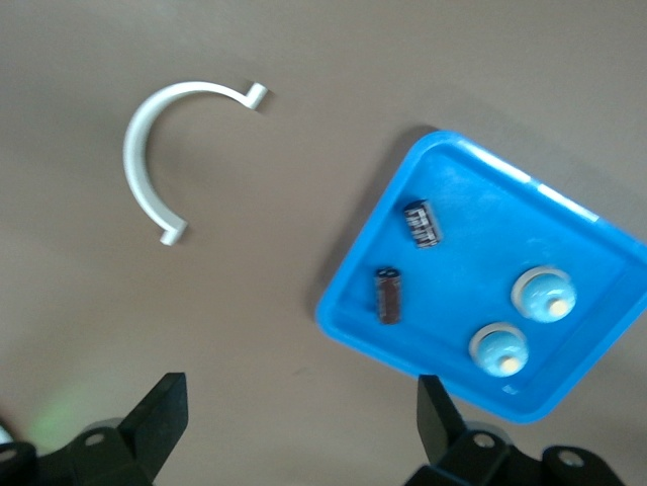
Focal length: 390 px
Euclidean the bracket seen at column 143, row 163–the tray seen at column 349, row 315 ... 11.3 inches.
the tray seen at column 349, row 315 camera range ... 18.7 inches.
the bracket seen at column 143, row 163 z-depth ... 16.4 inches.
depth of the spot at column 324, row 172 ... 16.7 inches.
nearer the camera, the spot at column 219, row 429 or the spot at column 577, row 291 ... The spot at column 577, row 291.
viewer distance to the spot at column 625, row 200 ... 16.9 inches.
